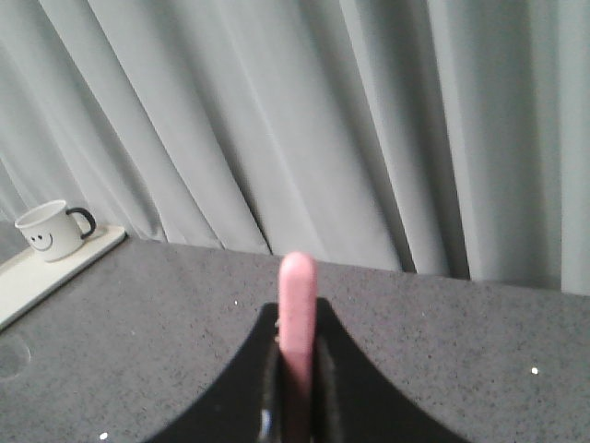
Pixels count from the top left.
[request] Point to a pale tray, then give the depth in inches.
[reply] [36, 273], 32.3 inches
